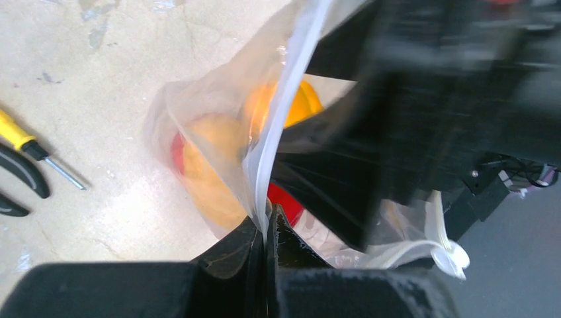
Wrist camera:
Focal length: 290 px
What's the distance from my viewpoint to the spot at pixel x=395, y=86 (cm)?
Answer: 7.8 cm
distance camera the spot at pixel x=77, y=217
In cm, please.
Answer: 30.3 cm
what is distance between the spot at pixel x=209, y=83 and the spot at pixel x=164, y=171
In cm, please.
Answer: 11.1 cm
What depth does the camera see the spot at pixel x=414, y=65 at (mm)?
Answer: 72 mm
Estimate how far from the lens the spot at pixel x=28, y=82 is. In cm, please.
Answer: 28.2 cm
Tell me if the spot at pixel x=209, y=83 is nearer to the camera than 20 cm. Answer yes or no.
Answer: No
